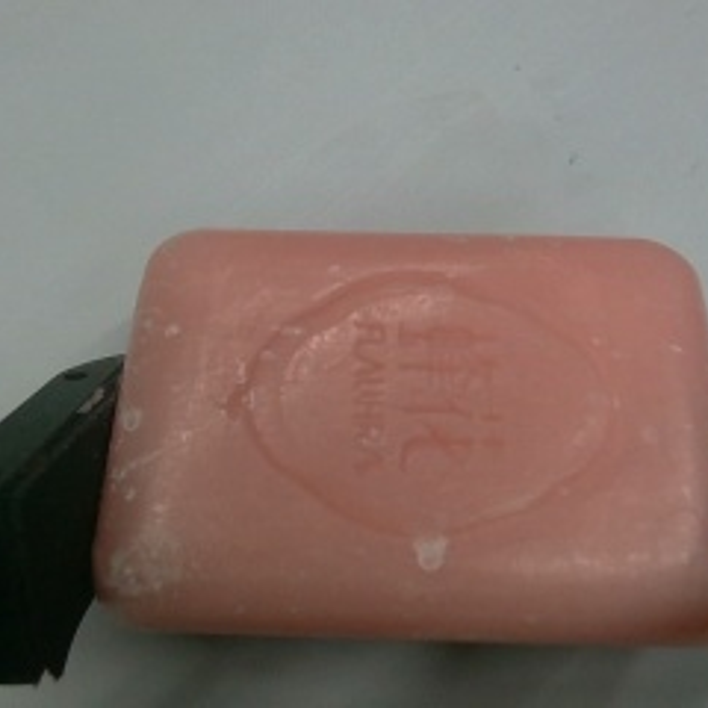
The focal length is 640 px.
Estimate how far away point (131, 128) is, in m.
0.130
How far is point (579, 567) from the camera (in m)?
0.064
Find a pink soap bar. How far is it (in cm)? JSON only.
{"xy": [423, 452], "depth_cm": 6.7}
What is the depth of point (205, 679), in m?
0.089
